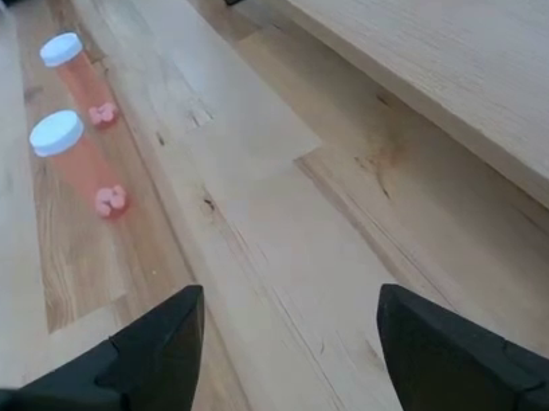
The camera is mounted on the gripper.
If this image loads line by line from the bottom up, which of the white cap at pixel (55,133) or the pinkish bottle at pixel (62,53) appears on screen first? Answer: the white cap
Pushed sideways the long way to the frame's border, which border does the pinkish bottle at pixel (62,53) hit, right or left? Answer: right
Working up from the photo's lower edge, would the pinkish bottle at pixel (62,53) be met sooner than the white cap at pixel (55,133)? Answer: no
